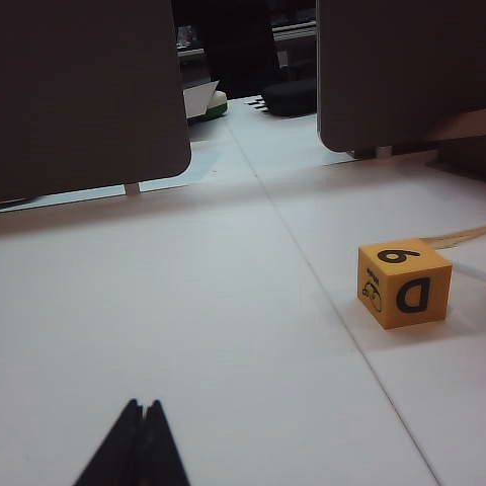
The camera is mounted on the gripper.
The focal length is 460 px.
Prompt: How far should the jaws open to grab the yellow block? Give it in millimetres. Answer in a sentence.
Response: It measures about 76 mm.

Prompt: How far away does the yellow block sit from the point where this was shot? Give it in millimetres. Answer in a sentence.
Response: The camera is 355 mm from the yellow block.

